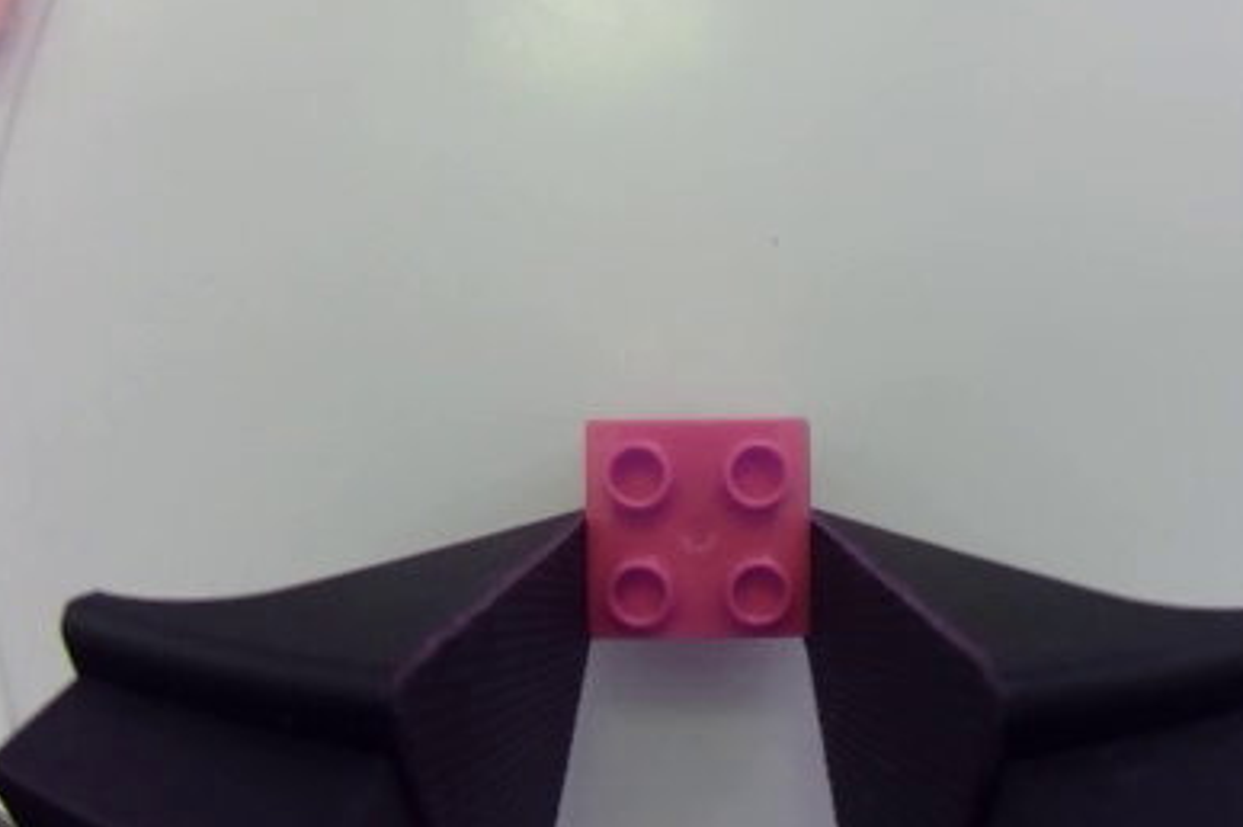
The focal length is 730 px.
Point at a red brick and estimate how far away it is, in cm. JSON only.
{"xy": [699, 524], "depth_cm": 9.8}
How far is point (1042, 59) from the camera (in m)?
0.147
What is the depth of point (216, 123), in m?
0.131
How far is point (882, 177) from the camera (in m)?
0.138
